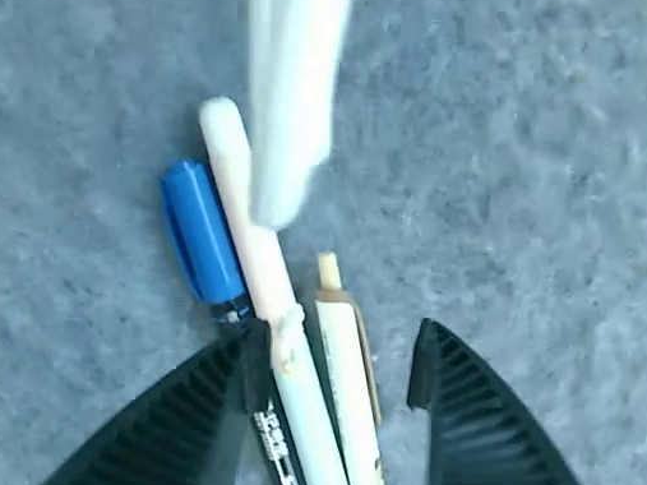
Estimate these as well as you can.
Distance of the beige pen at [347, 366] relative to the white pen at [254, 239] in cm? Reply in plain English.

The distance of the white pen at [254, 239] from the beige pen at [347, 366] is about 5cm.

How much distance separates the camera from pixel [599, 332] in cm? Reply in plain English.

The distance between the camera and pixel [599, 332] comes out to 19cm.

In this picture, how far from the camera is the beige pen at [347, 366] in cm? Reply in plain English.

From where the picture was taken, the beige pen at [347, 366] is about 17cm away.

